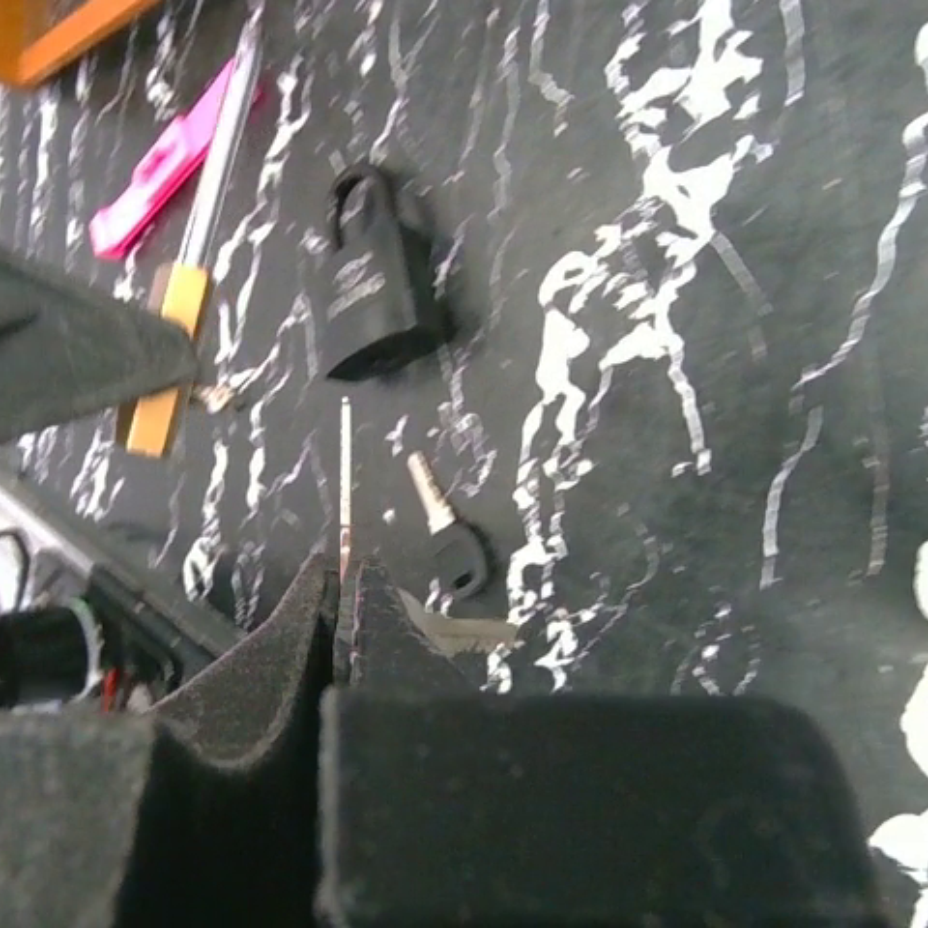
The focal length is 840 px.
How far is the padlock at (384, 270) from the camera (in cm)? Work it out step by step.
True size: about 8.1 cm
Edges: (384, 173), (384, 374)
Apparent size = 374 - 173 = 201 px
Depth = focal length * true size / apparent size = 840 * 8.1 / 201 = 33.9 cm
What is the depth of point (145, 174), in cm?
47.6
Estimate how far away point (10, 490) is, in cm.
66.2
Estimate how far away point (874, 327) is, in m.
0.227
